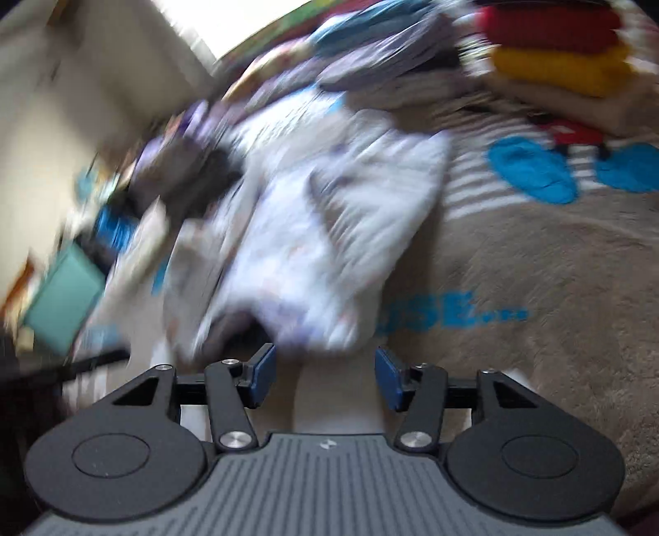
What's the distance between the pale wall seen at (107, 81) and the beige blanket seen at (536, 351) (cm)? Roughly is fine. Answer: 287 centimeters
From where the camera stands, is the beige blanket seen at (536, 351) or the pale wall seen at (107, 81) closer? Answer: the beige blanket
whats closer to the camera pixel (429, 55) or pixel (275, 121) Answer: pixel (429, 55)
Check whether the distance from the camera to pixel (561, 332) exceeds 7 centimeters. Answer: yep
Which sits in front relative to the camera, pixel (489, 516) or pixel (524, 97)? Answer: pixel (489, 516)
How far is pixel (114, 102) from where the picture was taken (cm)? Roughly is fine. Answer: 169 centimeters
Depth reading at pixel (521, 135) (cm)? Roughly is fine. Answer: 28 centimeters
